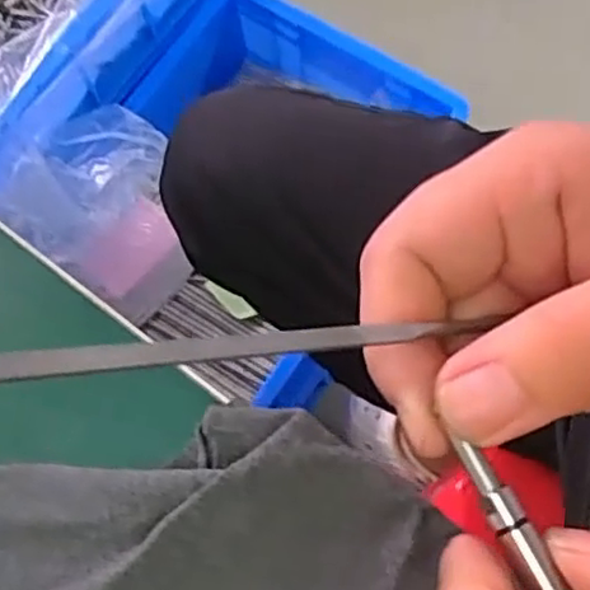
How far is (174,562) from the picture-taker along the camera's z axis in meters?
0.177

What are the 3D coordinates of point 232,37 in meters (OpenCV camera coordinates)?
(-0.064, -0.270, 0.918)

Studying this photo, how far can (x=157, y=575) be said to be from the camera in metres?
0.177

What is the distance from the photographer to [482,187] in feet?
0.544

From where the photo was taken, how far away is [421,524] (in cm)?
18.5

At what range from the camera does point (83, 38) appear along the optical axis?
2.472ft

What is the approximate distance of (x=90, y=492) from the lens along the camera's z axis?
0.623ft

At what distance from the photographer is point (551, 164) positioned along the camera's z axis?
164 mm

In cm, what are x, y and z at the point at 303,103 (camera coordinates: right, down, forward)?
(0.6, -11.4, 51.7)

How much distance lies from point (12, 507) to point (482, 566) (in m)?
0.111

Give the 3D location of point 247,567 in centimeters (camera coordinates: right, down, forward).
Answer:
(-1.0, 6.1, 17.8)

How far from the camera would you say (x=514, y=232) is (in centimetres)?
16.5

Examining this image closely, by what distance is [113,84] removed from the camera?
859 mm
